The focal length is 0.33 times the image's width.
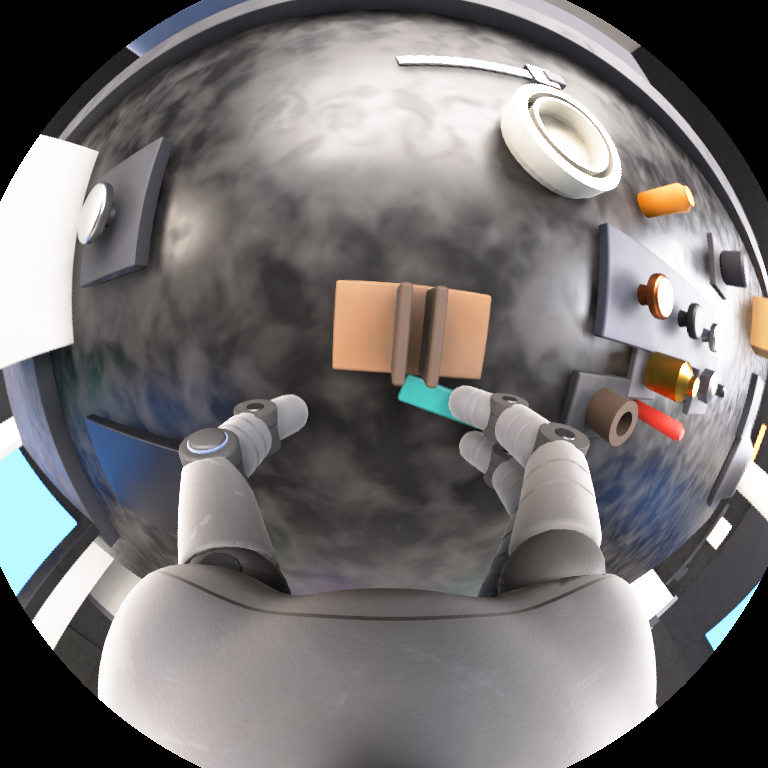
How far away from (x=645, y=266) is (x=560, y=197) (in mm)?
97

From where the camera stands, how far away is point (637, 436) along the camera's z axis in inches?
6.91

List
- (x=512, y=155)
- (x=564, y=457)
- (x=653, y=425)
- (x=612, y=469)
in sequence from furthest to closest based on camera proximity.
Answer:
(x=612, y=469) → (x=653, y=425) → (x=512, y=155) → (x=564, y=457)

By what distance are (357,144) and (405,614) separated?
201 mm

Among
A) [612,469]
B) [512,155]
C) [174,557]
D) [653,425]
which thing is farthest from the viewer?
[174,557]

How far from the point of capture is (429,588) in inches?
9.20

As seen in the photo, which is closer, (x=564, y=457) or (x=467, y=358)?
(x=564, y=457)

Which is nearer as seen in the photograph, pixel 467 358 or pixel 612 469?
pixel 467 358

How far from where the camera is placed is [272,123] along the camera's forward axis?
0.331ft

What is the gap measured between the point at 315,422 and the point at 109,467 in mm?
308

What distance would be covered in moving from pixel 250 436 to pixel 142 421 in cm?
19.0

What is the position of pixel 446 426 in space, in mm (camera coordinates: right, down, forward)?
(42, 29, 167)

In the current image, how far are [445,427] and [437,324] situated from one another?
0.268ft

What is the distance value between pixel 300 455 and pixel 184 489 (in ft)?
0.38

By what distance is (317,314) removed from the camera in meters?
0.14

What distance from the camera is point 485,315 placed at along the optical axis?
0.451ft

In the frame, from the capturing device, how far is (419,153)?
0.11 metres

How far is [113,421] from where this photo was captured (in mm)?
169

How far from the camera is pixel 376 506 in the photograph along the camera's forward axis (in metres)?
0.19

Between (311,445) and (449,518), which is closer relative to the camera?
(311,445)

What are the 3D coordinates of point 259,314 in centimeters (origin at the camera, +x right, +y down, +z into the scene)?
(-7.9, -4.4, 14.5)

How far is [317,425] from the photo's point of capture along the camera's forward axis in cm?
16.7

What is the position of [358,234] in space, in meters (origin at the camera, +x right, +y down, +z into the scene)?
(-0.015, -0.087, 0.131)
